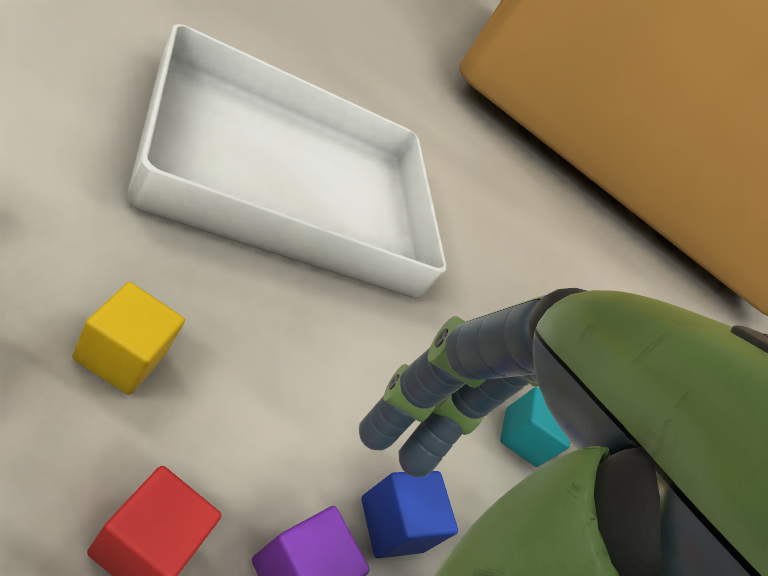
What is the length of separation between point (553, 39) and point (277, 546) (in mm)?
492

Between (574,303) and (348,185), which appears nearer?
(574,303)

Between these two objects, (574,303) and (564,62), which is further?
(564,62)

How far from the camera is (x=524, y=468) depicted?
1.152 ft

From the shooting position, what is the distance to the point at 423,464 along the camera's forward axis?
0.712ft

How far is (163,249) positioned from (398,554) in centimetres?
18.0

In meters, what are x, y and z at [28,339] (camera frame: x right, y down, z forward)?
(-0.139, 0.020, 0.245)

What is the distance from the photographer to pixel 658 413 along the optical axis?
0.077 m

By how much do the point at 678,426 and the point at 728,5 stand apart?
1.801ft

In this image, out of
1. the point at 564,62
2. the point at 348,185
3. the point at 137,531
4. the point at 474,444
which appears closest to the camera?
the point at 137,531

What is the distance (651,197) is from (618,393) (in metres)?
0.580

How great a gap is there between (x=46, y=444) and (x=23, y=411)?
1.5 cm

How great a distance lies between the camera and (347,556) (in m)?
0.231

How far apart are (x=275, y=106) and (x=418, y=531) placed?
29.7 centimetres

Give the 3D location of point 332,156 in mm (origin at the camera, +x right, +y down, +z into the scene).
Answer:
(-36, -91, 432)

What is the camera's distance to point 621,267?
1.917 ft

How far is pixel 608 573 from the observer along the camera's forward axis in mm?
71

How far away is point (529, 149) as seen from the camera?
0.639 m

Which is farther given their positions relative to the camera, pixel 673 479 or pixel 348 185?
pixel 348 185

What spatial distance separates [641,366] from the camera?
0.086 m

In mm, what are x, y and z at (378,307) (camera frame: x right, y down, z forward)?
(-3, 11, 367)

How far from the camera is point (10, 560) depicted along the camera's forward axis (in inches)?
7.85

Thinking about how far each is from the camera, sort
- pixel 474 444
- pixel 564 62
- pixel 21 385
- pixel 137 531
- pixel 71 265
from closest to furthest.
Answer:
pixel 137 531
pixel 21 385
pixel 71 265
pixel 474 444
pixel 564 62
